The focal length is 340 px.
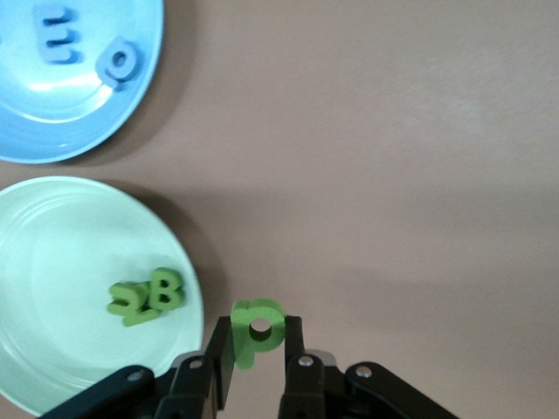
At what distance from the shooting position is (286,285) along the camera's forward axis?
0.260 m

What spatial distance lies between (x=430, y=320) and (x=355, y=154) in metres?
0.138

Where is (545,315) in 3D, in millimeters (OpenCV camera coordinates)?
(194, 77, 246)

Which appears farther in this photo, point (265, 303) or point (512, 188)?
point (512, 188)

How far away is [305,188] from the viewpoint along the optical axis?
0.811 feet

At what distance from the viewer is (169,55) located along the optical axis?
0.792ft

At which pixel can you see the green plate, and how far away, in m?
(65, 288), 0.272 m

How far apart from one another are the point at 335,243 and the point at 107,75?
20.1 centimetres

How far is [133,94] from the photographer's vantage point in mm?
235

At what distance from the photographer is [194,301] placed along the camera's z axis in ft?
0.824

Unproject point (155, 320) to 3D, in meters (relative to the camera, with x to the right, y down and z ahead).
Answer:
(-0.100, 0.088, 0.269)

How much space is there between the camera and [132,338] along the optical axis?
27.4 centimetres

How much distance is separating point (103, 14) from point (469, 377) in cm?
37.9

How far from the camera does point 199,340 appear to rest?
0.241m

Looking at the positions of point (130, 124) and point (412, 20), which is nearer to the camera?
point (412, 20)

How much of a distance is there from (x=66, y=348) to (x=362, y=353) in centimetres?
24.4

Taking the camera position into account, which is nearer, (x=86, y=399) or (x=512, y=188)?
(x=86, y=399)

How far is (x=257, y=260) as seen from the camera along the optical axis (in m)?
0.259
